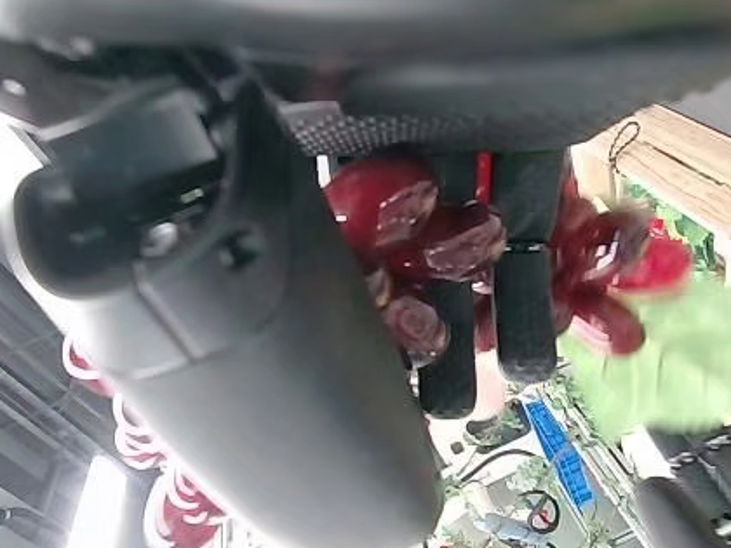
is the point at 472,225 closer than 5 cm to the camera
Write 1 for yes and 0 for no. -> 0
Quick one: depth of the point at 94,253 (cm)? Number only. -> 5.5
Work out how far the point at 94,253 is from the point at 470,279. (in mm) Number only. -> 82
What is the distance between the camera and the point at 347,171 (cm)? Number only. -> 9.9
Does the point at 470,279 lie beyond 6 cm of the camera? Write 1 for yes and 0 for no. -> 1
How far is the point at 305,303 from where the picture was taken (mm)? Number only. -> 61
